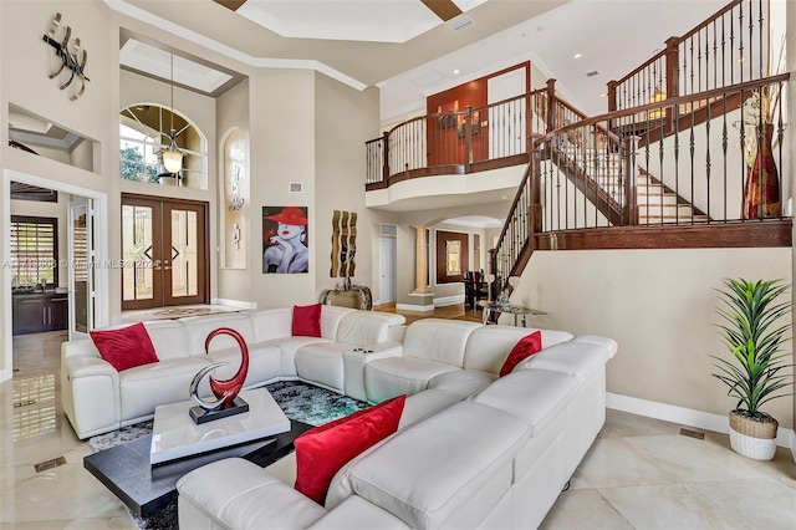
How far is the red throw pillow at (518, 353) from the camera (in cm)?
259.2
